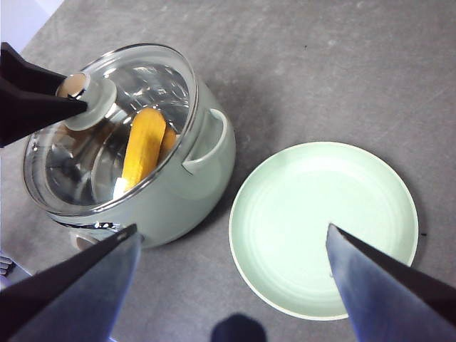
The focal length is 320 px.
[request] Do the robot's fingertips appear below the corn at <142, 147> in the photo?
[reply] Yes.
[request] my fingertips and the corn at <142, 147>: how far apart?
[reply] Looks like 12.1 inches.
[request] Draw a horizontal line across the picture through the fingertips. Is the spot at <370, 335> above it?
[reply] No.
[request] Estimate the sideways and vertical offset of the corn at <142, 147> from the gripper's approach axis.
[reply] It's 4.6 inches to the left and 1.9 inches down in the gripper's frame.
